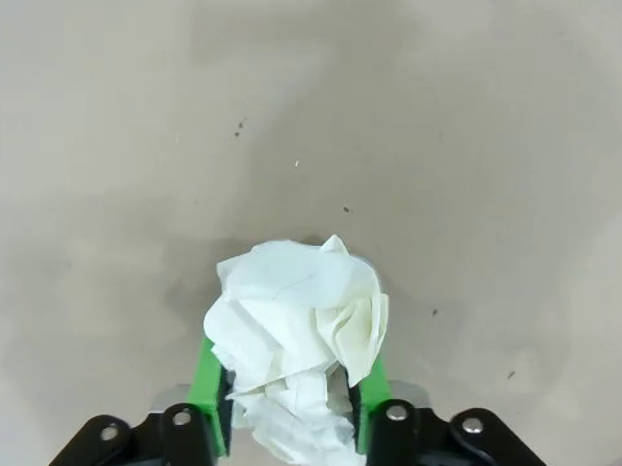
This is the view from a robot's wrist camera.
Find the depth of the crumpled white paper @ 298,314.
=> approximately 12.0 centimeters
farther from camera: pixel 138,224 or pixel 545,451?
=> pixel 545,451
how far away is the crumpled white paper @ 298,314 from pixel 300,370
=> approximately 1.5 centimeters
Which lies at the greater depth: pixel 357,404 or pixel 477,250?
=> pixel 477,250
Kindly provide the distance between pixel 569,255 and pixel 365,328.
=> approximately 7.0 centimeters
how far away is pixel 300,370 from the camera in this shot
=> approximately 12.0 centimeters
